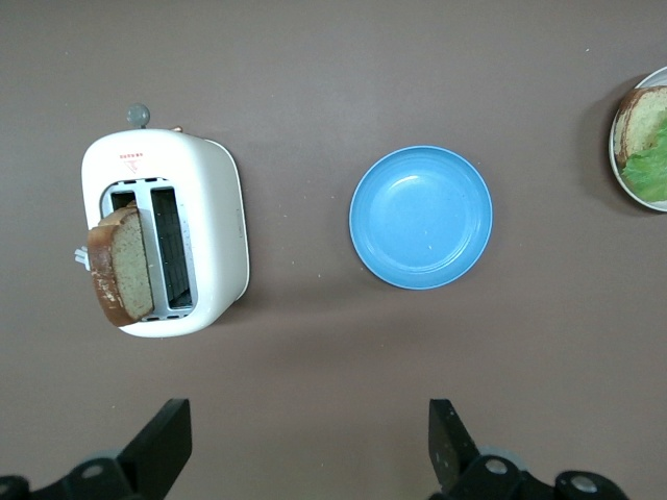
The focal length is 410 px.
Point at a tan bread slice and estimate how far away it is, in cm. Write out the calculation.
Location: (117, 252)
Edge pixels: (110, 214), (128, 324)
Size in the image = sqrt((128 - 110)^2 + (324 - 214)^2) = 111 px
Real size: about 10.6 cm
Distance from the camera = focal length * real size / size in the image = 410 * 10.6 / 111 = 39.2 cm
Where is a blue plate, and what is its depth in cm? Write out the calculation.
Location: (420, 210)
Edge pixels: (349, 217), (492, 217)
Size in the image = 492 - 349 = 143 px
Real size: about 19.9 cm
Distance from the camera = focal length * real size / size in the image = 410 * 19.9 / 143 = 57.1 cm
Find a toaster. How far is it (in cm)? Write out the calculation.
Location: (179, 176)
Edge pixels: (153, 129), (180, 334)
Size in the image = sqrt((180 - 153)^2 + (334 - 129)^2) = 207 px
Real size: about 21.8 cm
Distance from the camera = focal length * real size / size in the image = 410 * 21.8 / 207 = 43.2 cm
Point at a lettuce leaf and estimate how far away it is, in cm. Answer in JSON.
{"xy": [644, 172], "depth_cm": 54.0}
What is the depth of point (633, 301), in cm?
60.4
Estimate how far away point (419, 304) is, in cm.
60.2
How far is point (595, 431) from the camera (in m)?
0.64
